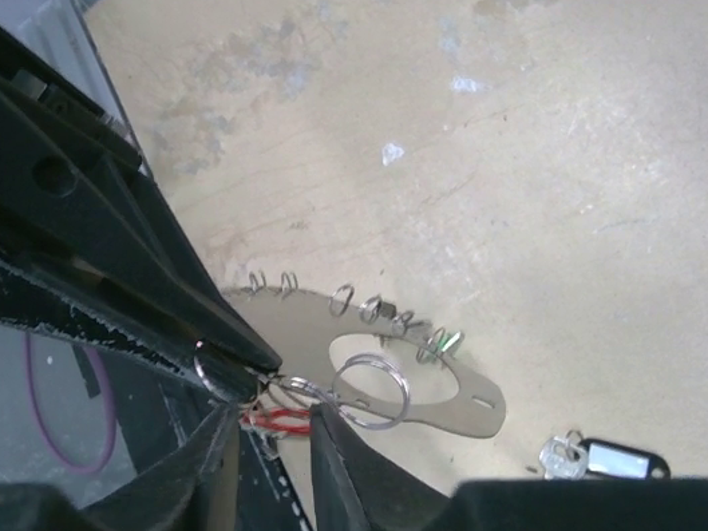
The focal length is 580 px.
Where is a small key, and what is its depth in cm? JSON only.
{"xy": [561, 455], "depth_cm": 34.4}
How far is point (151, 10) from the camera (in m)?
0.558
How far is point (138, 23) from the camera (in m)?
0.563
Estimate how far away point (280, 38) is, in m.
0.490
